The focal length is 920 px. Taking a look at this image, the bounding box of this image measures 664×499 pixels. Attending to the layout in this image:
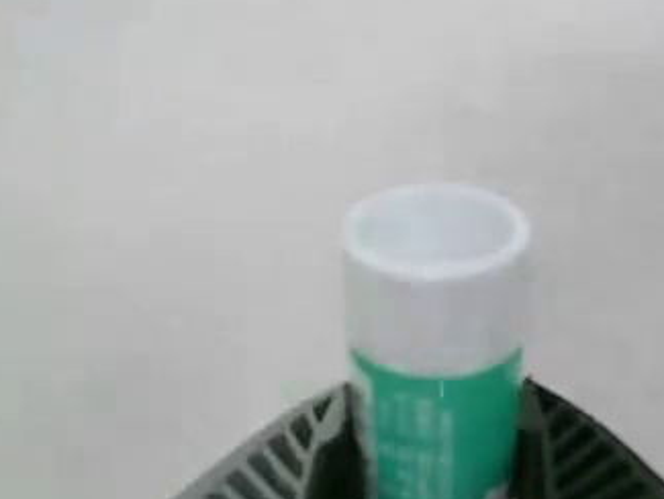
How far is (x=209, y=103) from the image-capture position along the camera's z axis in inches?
12.89

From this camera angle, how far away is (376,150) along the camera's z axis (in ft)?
1.000

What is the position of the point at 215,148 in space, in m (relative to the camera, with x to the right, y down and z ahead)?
(-0.040, -0.035, 0.328)

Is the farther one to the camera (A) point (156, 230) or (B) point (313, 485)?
(A) point (156, 230)

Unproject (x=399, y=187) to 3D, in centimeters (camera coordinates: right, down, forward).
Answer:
(2.2, -2.0, 30.2)

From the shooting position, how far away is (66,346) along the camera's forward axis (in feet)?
1.172

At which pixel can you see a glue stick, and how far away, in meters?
(438,291), 0.107 meters

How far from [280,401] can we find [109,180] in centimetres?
10.1

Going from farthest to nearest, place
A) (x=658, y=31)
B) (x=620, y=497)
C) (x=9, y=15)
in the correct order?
(x=9, y=15)
(x=658, y=31)
(x=620, y=497)

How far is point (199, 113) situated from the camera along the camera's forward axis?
1.081 ft

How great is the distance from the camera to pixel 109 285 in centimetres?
34.8

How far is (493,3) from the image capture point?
28.6cm

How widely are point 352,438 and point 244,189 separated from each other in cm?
20.7

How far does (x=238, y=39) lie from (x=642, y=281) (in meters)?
0.158

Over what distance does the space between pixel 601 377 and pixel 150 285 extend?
6.42 inches

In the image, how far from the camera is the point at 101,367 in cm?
35.2

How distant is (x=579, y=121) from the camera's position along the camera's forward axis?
0.913 feet
